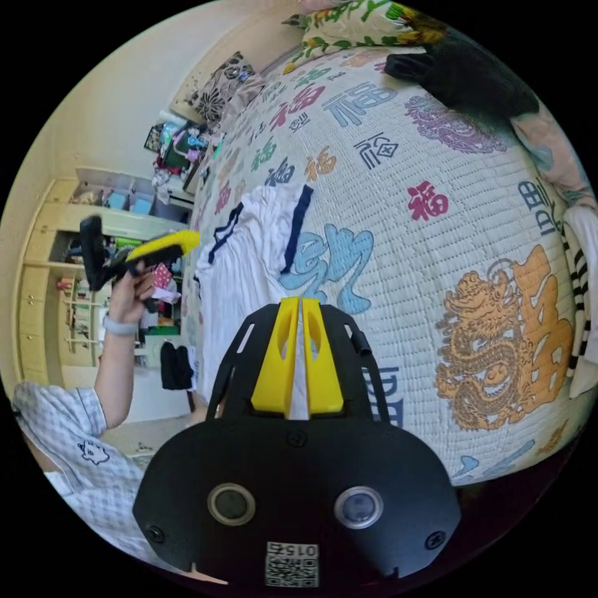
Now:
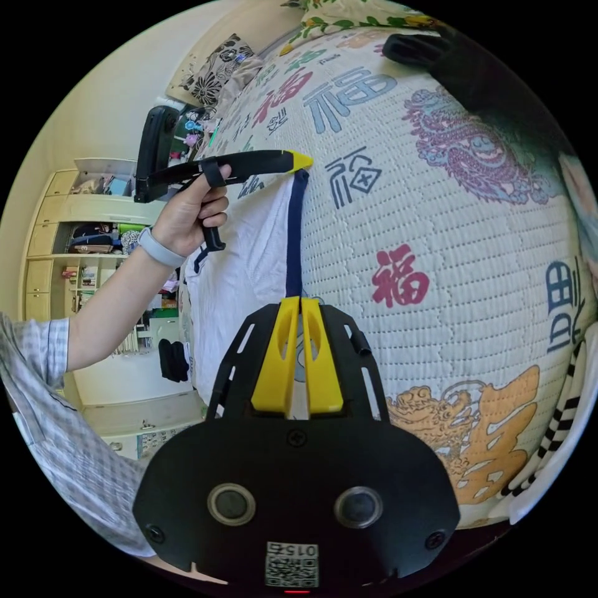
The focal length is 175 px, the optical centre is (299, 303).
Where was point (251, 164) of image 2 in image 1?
moved
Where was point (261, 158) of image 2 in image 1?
moved
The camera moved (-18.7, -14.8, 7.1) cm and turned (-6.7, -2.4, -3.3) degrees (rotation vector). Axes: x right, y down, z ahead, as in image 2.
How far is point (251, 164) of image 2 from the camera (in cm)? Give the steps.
Same point in image 1: it moved, so can't triangulate
Depth by eye ≈ 15.7 cm
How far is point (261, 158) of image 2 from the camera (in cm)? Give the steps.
Same point in image 1: it moved, so can't triangulate
Depth by eye ≈ 15.6 cm
